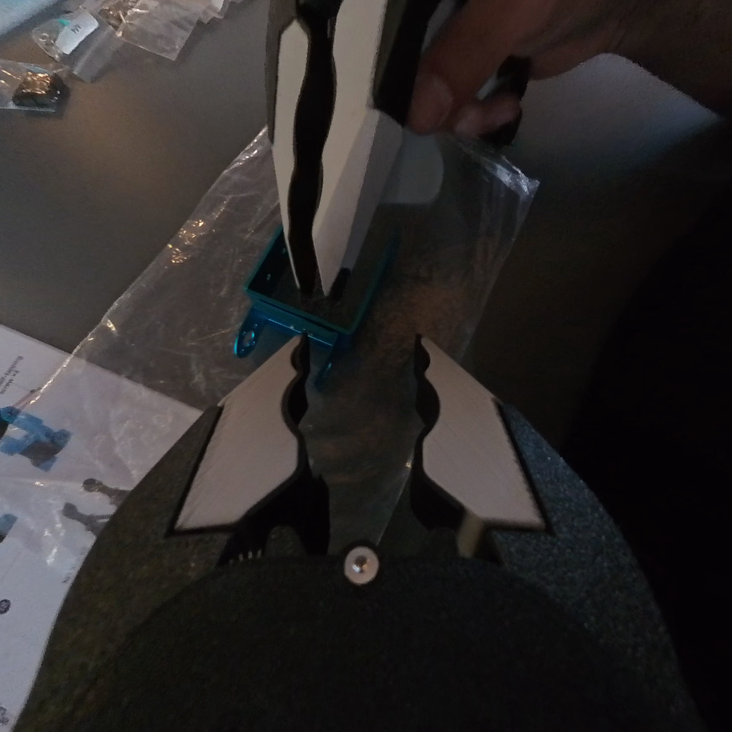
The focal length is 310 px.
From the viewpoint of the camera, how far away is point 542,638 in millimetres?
44

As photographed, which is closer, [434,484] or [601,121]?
[434,484]

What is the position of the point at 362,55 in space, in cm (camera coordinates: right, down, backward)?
(-0.1, -9.5, -9.4)

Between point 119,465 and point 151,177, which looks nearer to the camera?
point 119,465

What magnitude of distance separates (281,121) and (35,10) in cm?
26.2

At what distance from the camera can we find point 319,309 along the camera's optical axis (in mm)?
168

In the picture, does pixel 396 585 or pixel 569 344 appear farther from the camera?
pixel 569 344

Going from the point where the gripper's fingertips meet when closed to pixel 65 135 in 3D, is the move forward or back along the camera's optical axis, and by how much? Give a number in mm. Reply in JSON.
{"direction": "forward", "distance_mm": 39}

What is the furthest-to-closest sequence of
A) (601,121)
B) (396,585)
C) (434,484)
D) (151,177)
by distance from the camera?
(601,121)
(151,177)
(434,484)
(396,585)

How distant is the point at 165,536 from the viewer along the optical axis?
0.059 metres

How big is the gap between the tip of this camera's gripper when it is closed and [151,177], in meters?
0.167

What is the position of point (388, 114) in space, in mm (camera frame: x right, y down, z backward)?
(7, -79, -96)

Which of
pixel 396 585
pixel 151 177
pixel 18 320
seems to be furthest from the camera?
pixel 151 177

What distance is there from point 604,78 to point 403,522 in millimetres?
336

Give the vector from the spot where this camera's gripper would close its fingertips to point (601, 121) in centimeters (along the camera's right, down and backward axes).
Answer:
(16.4, -15.6, -6.1)

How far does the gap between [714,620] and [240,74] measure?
38.5 cm

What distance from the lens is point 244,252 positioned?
176 mm

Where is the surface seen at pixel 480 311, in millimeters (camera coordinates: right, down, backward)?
(65, -31, -173)

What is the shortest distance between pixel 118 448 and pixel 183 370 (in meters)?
0.045

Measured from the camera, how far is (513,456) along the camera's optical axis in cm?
7.6

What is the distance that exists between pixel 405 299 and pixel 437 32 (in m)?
0.102

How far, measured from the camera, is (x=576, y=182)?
0.199 m

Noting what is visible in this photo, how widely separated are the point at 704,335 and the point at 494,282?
3.90 inches

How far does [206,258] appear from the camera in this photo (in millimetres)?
174

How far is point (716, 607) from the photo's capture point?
122 millimetres

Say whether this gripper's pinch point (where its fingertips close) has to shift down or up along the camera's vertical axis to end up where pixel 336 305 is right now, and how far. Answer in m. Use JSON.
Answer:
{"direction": "up", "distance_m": 0.019}

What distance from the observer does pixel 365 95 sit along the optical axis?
0.310ft
